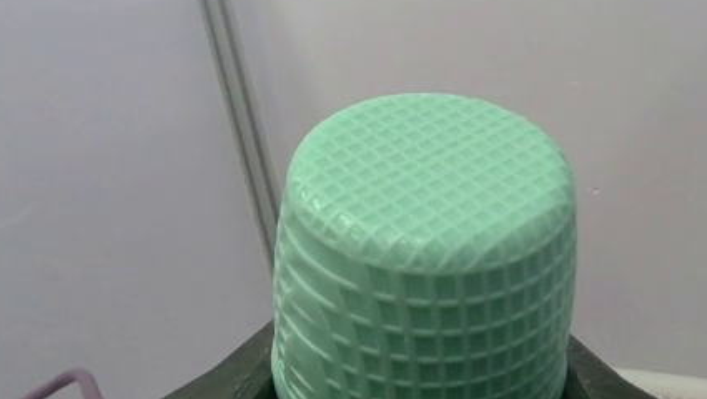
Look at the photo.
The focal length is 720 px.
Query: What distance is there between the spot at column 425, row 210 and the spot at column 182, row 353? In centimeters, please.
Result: roughly 89.8 centimeters
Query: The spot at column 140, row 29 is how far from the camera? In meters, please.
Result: 0.888 meters.
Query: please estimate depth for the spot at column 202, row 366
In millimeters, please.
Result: Roughly 948 millimeters.
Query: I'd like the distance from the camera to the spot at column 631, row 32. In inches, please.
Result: It's about 23.1 inches away.
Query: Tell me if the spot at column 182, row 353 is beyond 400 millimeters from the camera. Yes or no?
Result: yes
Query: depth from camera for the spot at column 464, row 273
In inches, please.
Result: About 3.1 inches.
